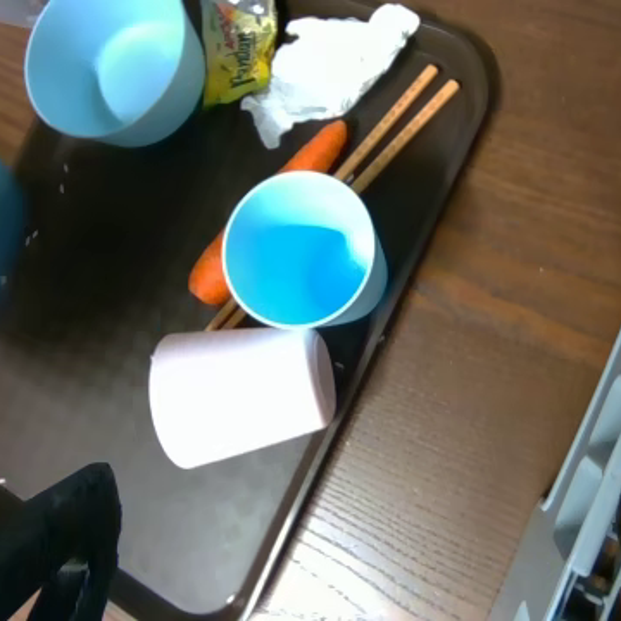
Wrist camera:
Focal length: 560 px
Operator: Turning the image 90 degrees counterclockwise, in which half would the brown serving tray located at (45, 397) land, bottom or top?
Robot: bottom
Operator: If image x increased to the left instead, would the x of the carrot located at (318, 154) minus the x of the cup be positive or negative?
Robot: negative
Operator: As the camera sees it, on which side, right or left, is the carrot free to be touched without a sideways swipe also catching the cup?
Robot: right
Operator: Panning which way, right or left, would be sensible if you want the brown serving tray located at (45, 397) centred in the shot?
Robot: left
